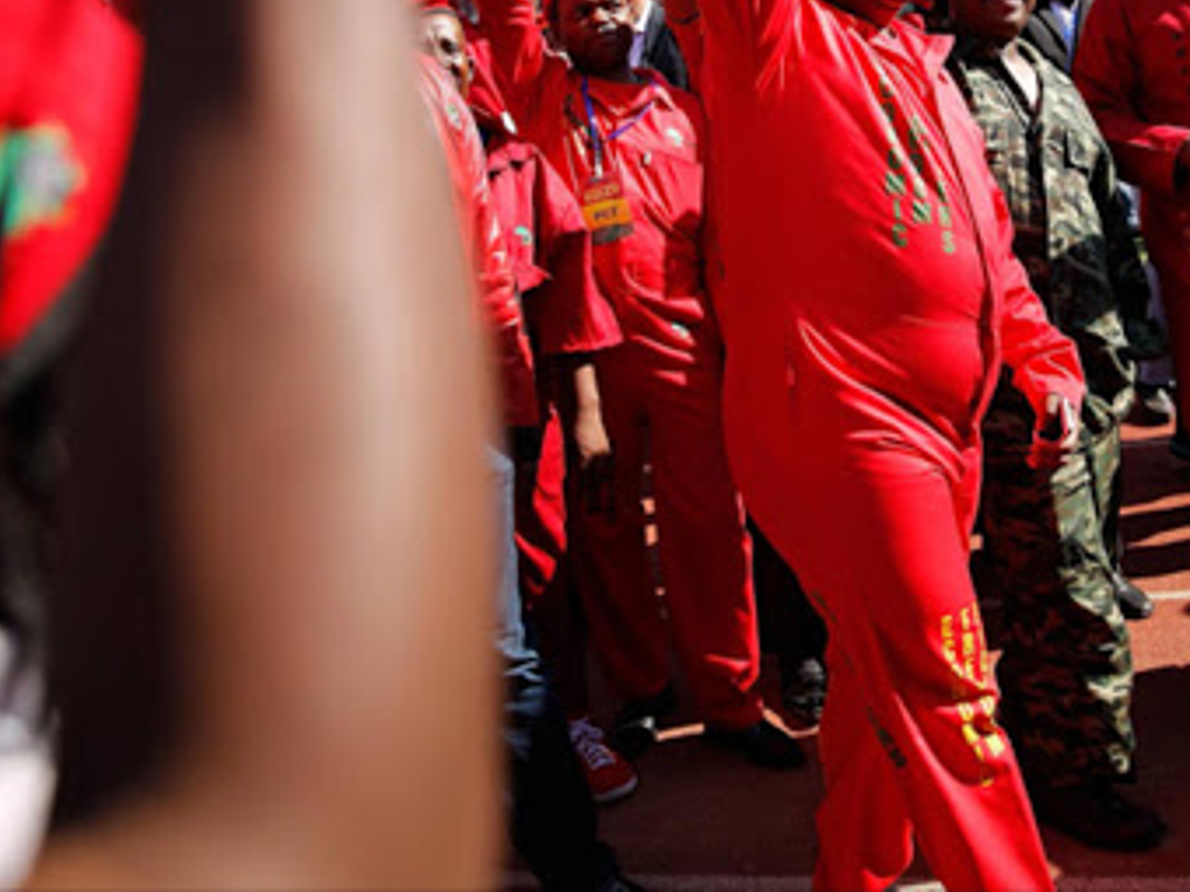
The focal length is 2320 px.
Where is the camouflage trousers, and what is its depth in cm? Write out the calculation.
Position in the image: (1055, 603)
Edge pixels: (1009, 386), (1079, 781)
Size in pixels = √((1079 − 1009)² + (781 − 386)²) = 401 px
Real size ≈ 65.4 cm
Depth = focal length × real size ÷ size in pixels = 2320 × 65.4 ÷ 401 = 378.4 cm
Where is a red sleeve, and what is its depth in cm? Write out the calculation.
Position in the image: (484, 243)
Edge pixels: (432, 61), (530, 421)
Size in pixels = √((530 − 432)² + (421 − 61)²) = 373 px
Real size ≈ 60.2 cm
Depth = focal length × real size ÷ size in pixels = 2320 × 60.2 ÷ 373 = 374.4 cm
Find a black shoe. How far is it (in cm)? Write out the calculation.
Position in the image: (1100, 816)
Edge pixels: (1034, 795), (1163, 837)
Size in pixels = √((1163 − 1034)² + (837 − 795)²) = 136 px
Real size ≈ 22.2 cm
Depth = focal length × real size ÷ size in pixels = 2320 × 22.2 ÷ 136 = 378.7 cm
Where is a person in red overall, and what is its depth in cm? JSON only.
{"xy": [866, 309], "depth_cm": 333.5}
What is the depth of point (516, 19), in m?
4.483
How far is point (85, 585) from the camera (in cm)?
165.9
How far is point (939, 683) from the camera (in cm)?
323.0
